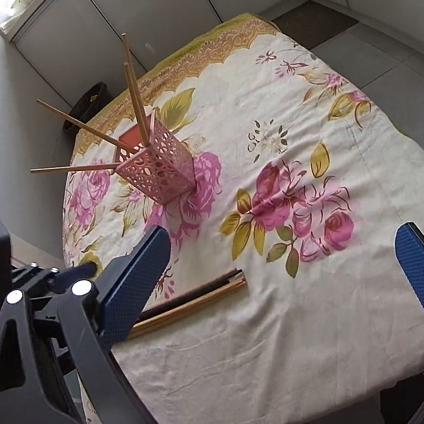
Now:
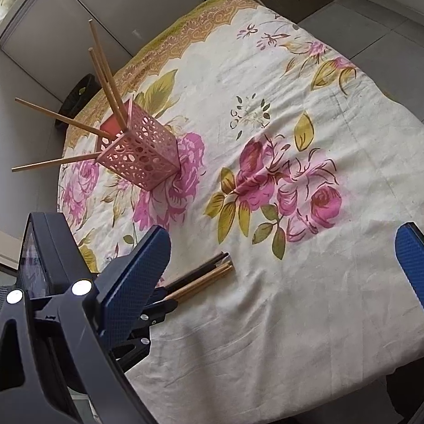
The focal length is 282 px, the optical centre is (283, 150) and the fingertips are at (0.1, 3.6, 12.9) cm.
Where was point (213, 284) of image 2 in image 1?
[224, 298]
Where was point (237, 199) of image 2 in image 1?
[253, 219]
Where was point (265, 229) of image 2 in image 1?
[279, 248]
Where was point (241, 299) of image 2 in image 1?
[252, 314]
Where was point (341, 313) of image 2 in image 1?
[348, 328]
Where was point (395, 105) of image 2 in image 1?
[406, 140]
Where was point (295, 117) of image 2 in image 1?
[312, 145]
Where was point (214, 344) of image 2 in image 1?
[222, 355]
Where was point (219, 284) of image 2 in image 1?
[230, 298]
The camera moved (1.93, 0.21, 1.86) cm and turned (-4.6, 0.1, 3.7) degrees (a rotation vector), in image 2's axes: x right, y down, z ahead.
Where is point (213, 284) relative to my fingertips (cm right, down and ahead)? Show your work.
In image 1: (224, 298)
Lens distortion: too large to triangulate
Depth by eye ~ 26.2 cm
Right of the camera ~ -7.3 cm
Down from the camera ~ 13.9 cm
From the fingertips = (right, down, depth) - fingertips = (-7.3, 13.9, 26.2) - (0.1, 3.6, 12.9) = (-7.4, 10.3, 13.3) cm
Between the fingers? no
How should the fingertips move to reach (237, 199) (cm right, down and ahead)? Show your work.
In image 1: (253, 219)
Lens distortion: small
Without the rotation = (253, 219) rotated by (4.6, -0.1, -3.7) degrees = (257, 197)
Disparity in x = 257 - 237 = 20 px
Pixels from centre = 257 - 283 = -26 px
Depth = (focal length * move right - pixels from centre * move ahead) / disparity = (282 * 1.93 - (-26) * 1.86) / 20 = (544.26 - (-48.36)) / 20 = 592.62 / 20 = 29.6 cm
Right of the camera ~ -4.9 cm
Down from the camera ~ 5.3 cm
From the fingertips = (right, down, depth) - fingertips = (-4.9, 5.3, 29.6) - (0.1, 3.6, 12.9) = (-5.0, 1.7, 16.7) cm
Between the fingers? no
